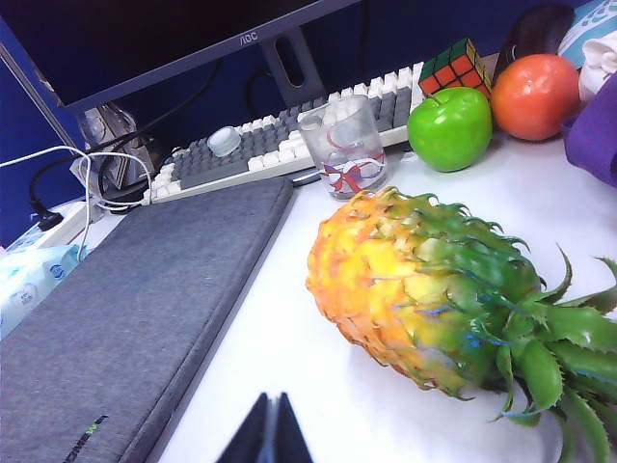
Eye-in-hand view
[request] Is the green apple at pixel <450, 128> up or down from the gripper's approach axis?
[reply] The gripper should go down.
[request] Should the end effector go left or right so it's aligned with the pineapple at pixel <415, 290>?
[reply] Going by the photo, right.
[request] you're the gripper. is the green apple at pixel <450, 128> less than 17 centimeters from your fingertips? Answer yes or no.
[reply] No
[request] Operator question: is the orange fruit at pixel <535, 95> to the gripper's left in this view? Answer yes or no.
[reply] No
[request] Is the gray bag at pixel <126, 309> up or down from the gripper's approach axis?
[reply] Move down.
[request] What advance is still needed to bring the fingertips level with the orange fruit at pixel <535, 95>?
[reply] That'd be 32.8 centimeters.
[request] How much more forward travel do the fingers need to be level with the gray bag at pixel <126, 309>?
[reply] Something like 25.6 centimeters.
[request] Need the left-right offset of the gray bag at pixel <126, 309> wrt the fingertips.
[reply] About 17.7 centimeters to the left, I think.
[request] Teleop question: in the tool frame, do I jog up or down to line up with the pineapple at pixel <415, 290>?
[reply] Move the gripper down.
